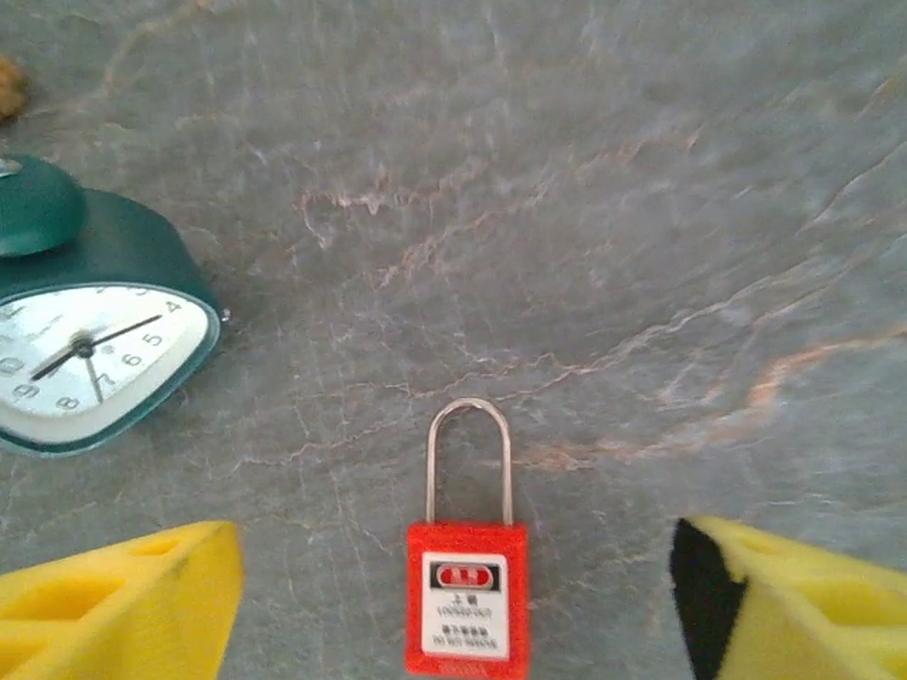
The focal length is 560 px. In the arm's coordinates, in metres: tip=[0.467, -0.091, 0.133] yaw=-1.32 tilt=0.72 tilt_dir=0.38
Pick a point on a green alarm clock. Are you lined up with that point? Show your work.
Green alarm clock: pixel (111, 315)
Spot straight below the gripper: (491, 519)
Error right in the picture ≈ -0.125 m
Error up in the picture ≈ 0.068 m
Picture right, in the arm's axes = (cos(yaw), sin(yaw)) = (cos(-1.32), sin(-1.32)) = (0.248, -0.969)
Picture up, in the arm's axes = (-sin(yaw), cos(yaw)) = (0.969, 0.248)
Move = error right * picture right + error up * picture up = -0.125 * (0.248, -0.969) + 0.068 * (0.969, 0.248) = (0.035, 0.138) m
Goal = tip + move = (0.467, -0.091) + (0.035, 0.138) = (0.502, 0.047) m
Length of the move = sqrt(0.035^2 + 0.138^2) = 0.142 m
Lined up (within 0.02 m)? 0.142 >= 0.02, so no
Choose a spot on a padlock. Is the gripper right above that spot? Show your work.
Padlock: pixel (468, 608)
Spot straight below the gripper: (491, 519)
Error right in the picture ≈ -0.008 m
Error up in the picture ≈ -0.026 m
Picture right, in the arm's axes = (cos(yaw), sin(yaw)) = (cos(-1.32), sin(-1.32)) = (0.248, -0.969)
Picture up, in the arm's axes = (-sin(yaw), cos(yaw)) = (0.969, 0.248)
Move = error right * picture right + error up * picture up = -0.008 * (0.248, -0.969) + (-0.026) * (0.969, 0.248) = (-0.027, 0.001) m
Goal = tip + move = (0.467, -0.091) + (-0.027, 0.001) = (0.440, -0.090) m
Length of the move = sqrt((-0.027)^2 + 0.001^2) = 0.027 m
Lined up (within 0.02 m)? 0.027 >= 0.02, so no
